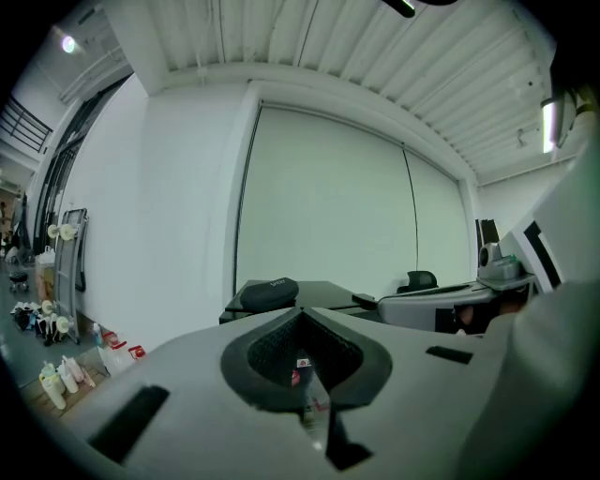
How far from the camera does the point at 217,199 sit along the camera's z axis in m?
0.745

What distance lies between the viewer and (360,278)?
112.9 cm

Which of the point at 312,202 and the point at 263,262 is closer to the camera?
the point at 263,262

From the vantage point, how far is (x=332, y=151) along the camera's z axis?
3.985ft

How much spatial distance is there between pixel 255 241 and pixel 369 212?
102.9 cm

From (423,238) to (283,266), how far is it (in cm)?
164.5

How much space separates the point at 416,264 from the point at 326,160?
1470mm

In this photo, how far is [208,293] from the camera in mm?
687

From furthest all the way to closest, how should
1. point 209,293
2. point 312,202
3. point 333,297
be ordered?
point 312,202, point 209,293, point 333,297

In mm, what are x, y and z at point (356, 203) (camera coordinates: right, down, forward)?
(504, -314, 1202)

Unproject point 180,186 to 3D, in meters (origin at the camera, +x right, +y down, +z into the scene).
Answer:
(-0.777, -0.342, 0.723)

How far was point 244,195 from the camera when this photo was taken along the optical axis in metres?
0.994

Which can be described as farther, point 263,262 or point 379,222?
point 379,222

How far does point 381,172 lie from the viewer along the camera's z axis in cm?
132.8

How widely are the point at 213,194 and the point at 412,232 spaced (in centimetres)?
189.6

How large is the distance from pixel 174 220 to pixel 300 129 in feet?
4.297

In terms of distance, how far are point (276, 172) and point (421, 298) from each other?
3.871 ft

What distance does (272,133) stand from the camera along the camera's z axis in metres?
1.103

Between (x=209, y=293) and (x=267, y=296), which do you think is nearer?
(x=267, y=296)

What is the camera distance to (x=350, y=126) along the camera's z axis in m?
1.321

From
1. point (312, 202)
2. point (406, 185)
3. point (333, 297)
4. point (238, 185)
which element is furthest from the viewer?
point (406, 185)

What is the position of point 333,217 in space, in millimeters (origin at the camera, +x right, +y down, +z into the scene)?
(268, -171, 1134)

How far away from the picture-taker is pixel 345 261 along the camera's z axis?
111.7 cm
